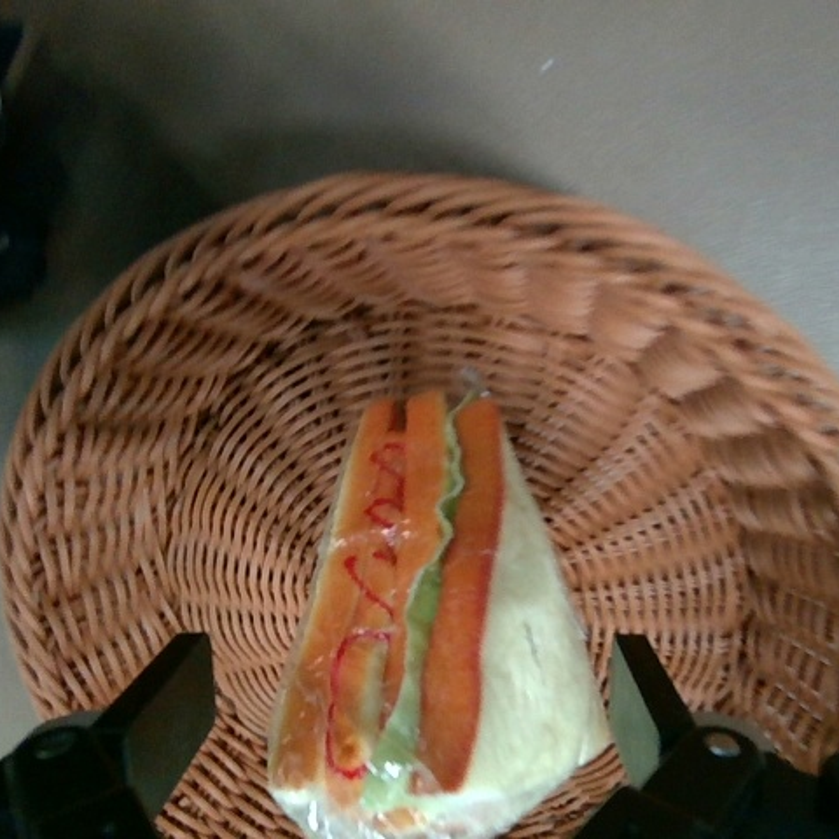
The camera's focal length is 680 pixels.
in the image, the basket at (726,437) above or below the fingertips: Above.
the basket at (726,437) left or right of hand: Right.
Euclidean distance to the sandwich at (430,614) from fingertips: 1.9cm.
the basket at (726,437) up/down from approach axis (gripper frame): Up by 4.2cm.
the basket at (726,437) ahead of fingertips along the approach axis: 5.0cm.
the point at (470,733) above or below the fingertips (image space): Below.
